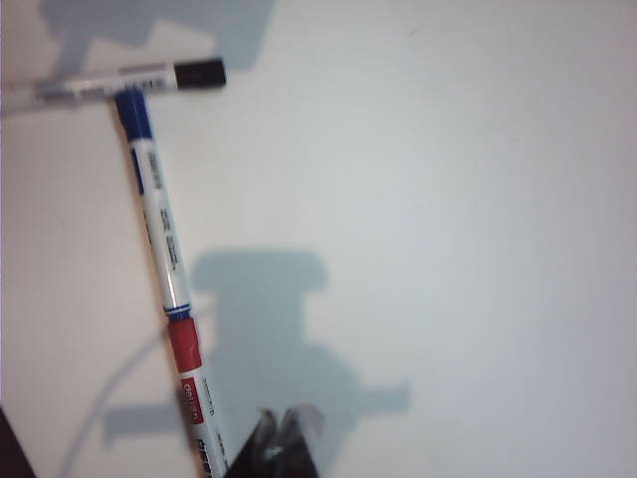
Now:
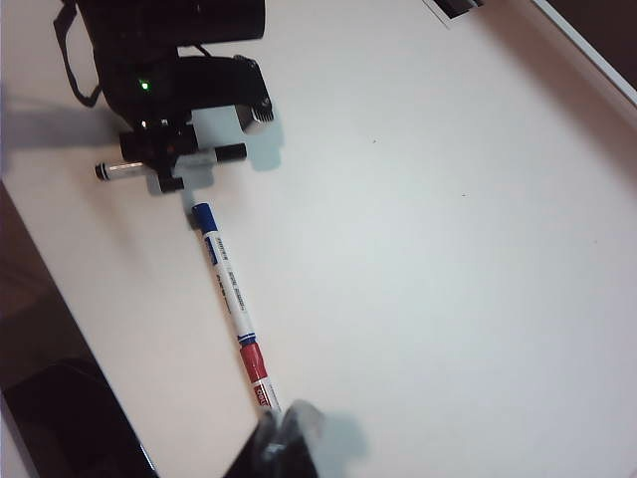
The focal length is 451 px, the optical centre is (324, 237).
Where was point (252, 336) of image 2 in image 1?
[185, 308]
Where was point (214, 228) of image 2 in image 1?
[146, 134]
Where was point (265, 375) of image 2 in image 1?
[199, 365]
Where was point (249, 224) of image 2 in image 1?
[203, 135]
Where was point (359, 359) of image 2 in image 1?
[330, 351]
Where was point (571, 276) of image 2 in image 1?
[616, 272]
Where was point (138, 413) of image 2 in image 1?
[8, 396]
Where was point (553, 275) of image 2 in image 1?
[595, 268]
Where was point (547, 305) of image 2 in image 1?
[578, 305]
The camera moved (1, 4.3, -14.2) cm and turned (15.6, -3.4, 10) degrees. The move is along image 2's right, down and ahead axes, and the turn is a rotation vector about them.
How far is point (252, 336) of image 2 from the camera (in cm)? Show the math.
In image 1: (185, 308)
Lens distortion: small
With the camera's turn undone = (185, 308) rotated by (-15.6, 3.4, -10) degrees = (229, 464)
Shift in y = 464 - 336 = 128 px
Pixels from centre = 464 - 237 = 227 px
Depth = (focal length · move down - pixels from centre · move ahead) / shift = (451 · 4.3 - 227 · (-14.2)) / 128 = (1939.3 - (-3223.4)) / 128 = 5162.7 / 128 = 40.3 cm
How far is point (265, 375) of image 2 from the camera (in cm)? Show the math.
In image 1: (199, 365)
Lens distortion: small
With the camera's turn undone = (199, 365) rotated by (-15.6, 3.4, -10) degrees = (251, 530)
Shift in y = 530 - 375 = 155 px
Pixels from centre = 530 - 237 = 293 px
Depth = (focal length · move down - pixels from centre · move ahead) / shift = (451 · 4.3 - 293 · (-14.2)) / 155 = (1939.3 - (-4160.6)) / 155 = 6099.9 / 155 = 39.4 cm
